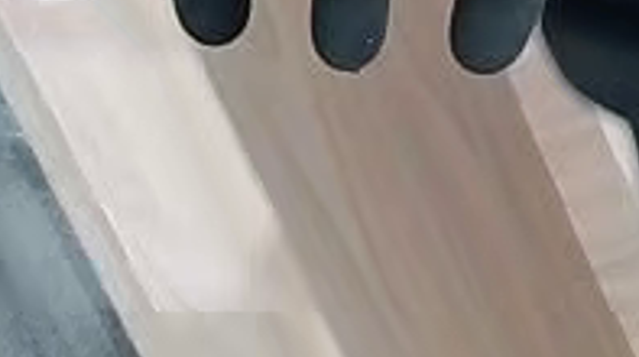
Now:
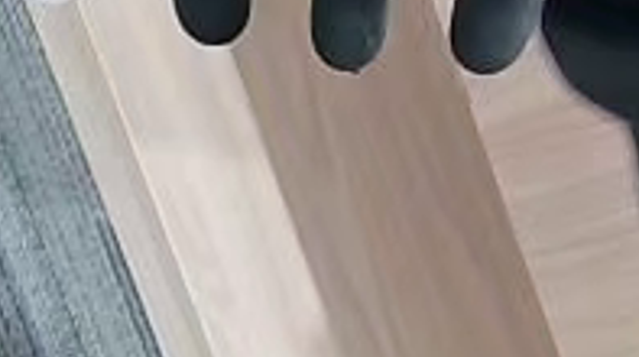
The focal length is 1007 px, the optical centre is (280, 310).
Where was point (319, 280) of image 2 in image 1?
[265, 183]
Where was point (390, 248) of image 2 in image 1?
[353, 134]
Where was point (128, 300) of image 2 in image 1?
[58, 233]
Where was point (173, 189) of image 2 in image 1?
[77, 99]
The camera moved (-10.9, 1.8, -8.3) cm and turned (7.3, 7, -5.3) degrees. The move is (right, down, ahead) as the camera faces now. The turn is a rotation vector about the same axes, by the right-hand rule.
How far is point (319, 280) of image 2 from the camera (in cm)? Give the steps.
Match in image 1: (265, 183)
Lens distortion: small
Corrected for the turn = (265, 183) rotated by (-7.3, -7, 5.3) degrees = (148, 305)
Disparity in x = 148 − 319 = -171 px
Pixels from centre = 148 − 280 = -132 px
Depth = (focal length × move right − pixels from centre × move ahead) ÷ disparity = (1007 × (-10.9) − (-132) × (-8.3)) ÷ (-171) = (-10976.3 − 1095.6) ÷ (-171) = -12071.9 ÷ (-171) = 70.6 cm
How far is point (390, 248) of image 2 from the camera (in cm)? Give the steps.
Match in image 1: (353, 134)
Lens distortion: small
Corrected for the turn = (353, 134) rotated by (-7.3, -7, 5.3) degrees = (239, 266)
Disparity in x = 239 − 390 = -151 px
Pixels from centre = 239 − 280 = -41 px
Depth = (focal length × move right − pixels from centre × move ahead) ÷ disparity = (1007 × (-10.9) − (-41) × (-8.3)) ÷ (-151) = (-10976.3 − 340.3) ÷ (-151) = -11316.6 ÷ (-151) = 74.9 cm
